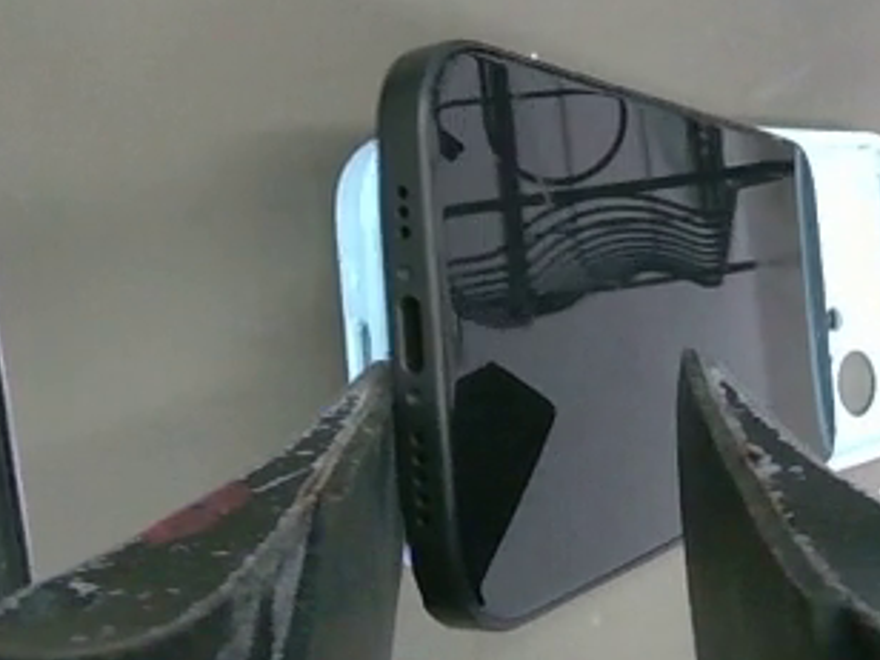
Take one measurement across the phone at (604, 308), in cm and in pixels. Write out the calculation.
Real span ≈ 7.4 cm
Edges: (588, 79), (623, 566)
Span in pixels = √((623 − 588)² + (566 − 79)²) = 488 px
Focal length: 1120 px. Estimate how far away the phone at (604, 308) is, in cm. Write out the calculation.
Depth = focal length × real span ÷ span in pixels = 1120 × 7.4 ÷ 488 = 17.0 cm
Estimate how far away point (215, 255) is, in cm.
17.8
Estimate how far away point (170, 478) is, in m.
0.171
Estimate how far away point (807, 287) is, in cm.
24.7
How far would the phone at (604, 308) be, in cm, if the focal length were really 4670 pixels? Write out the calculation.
Depth = focal length × real span ÷ span in pixels = 4670 × 7.4 ÷ 488 = 70.8 cm
